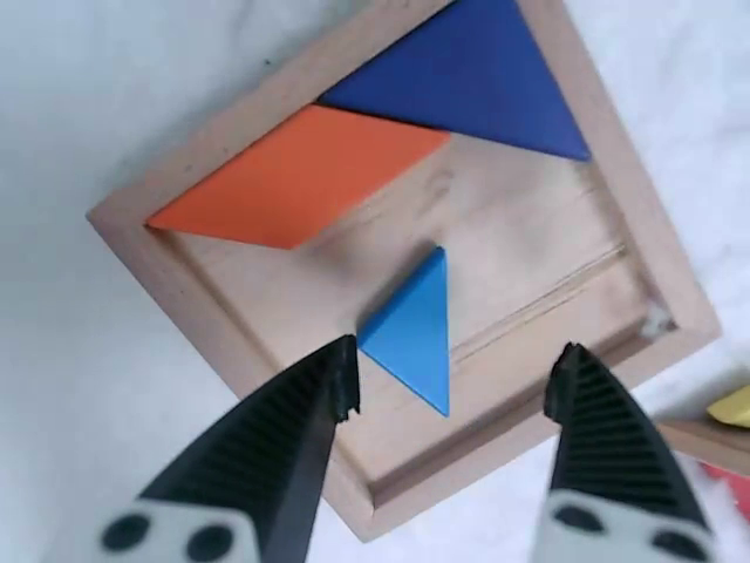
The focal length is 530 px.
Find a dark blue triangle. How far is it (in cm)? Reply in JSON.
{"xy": [469, 76], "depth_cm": 13.0}
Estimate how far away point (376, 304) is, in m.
0.151
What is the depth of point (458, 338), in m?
0.156
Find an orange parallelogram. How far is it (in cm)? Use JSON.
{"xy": [299, 176], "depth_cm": 13.2}
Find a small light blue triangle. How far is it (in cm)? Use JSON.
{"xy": [416, 329], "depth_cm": 14.8}
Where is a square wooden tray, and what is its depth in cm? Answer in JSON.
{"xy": [141, 241], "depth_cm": 13.5}
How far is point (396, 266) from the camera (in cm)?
14.9
